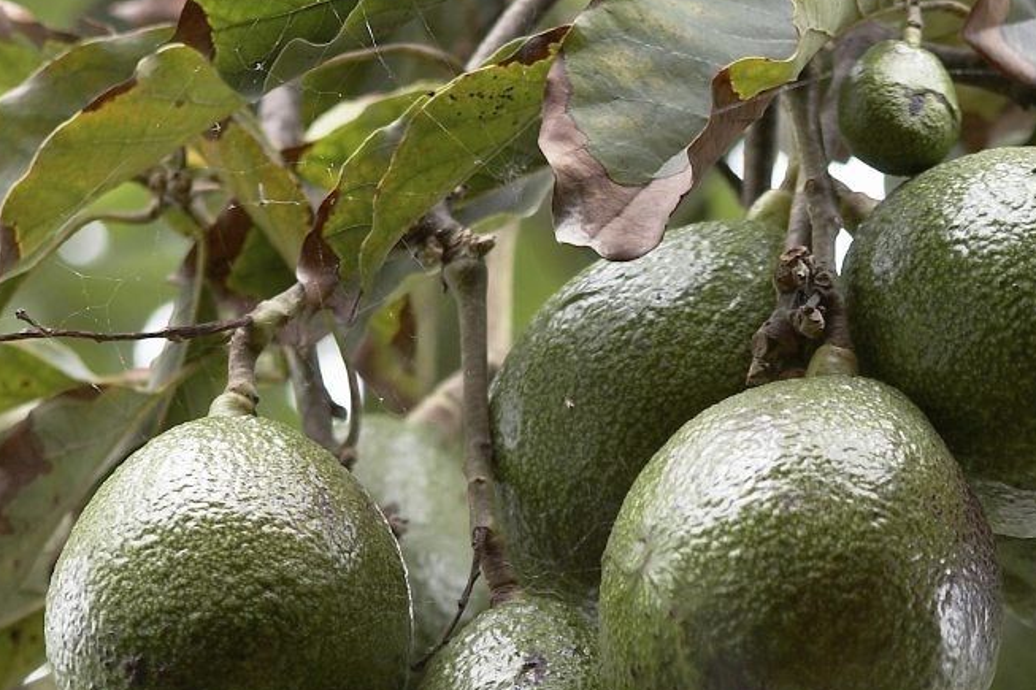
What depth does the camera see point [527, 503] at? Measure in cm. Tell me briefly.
Roughly 79.0 cm from the viewpoint.
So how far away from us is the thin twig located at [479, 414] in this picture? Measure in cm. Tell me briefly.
Around 79.4 cm.
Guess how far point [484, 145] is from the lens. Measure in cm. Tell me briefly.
About 76.5 cm from the camera.
